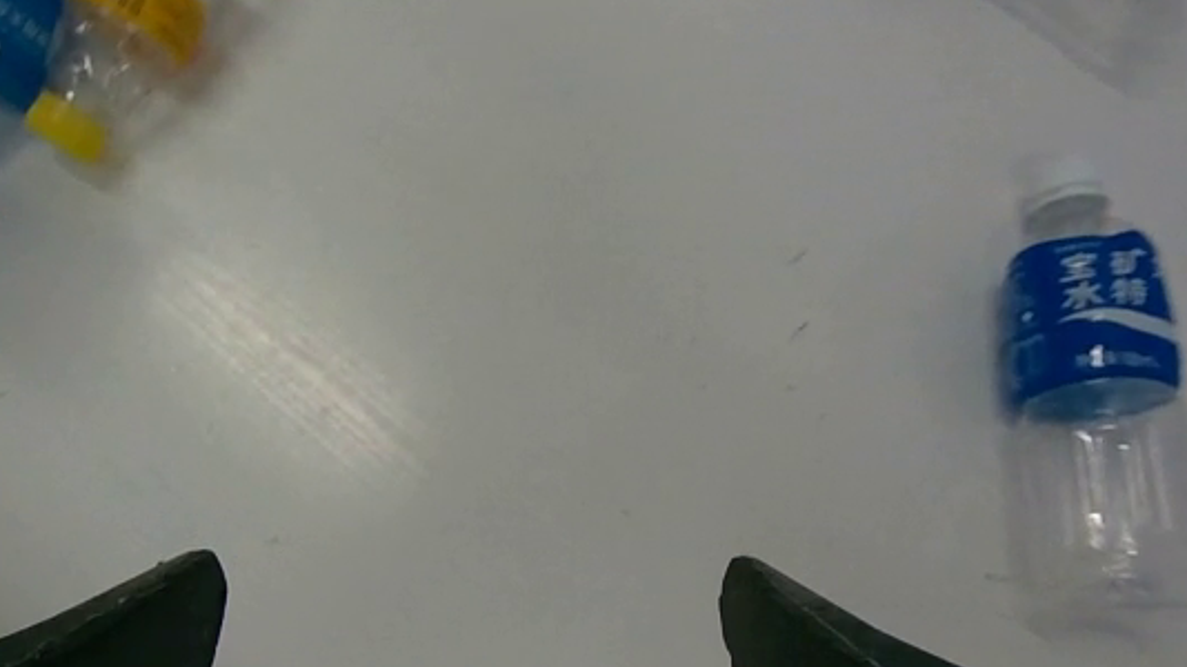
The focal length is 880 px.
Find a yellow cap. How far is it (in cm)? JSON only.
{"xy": [54, 118], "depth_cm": 38.6}
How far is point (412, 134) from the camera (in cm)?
42.2
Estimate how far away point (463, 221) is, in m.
0.417
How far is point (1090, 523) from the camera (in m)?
0.407
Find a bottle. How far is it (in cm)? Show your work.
Location: (1101, 512)
Endpoints: (1082, 160), (1110, 626)
Size in the image = sqrt((1110 - 1082)**2 + (626 - 160)**2) = 467 px
Physical size ~ 22.4 cm
Depth = focal length * physical size / size in the image = 880 * 22.4 / 467 = 42.2 cm
